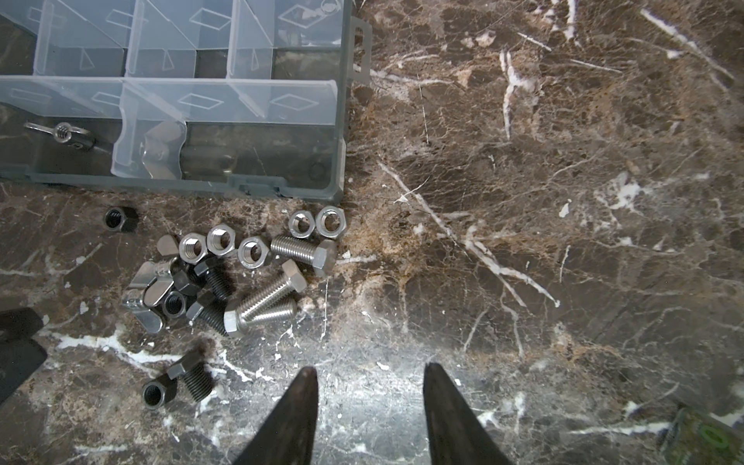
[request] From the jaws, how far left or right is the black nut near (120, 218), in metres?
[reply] Best guess: 0.221 m left.
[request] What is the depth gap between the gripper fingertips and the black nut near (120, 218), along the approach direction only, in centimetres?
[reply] 15.2 cm more.
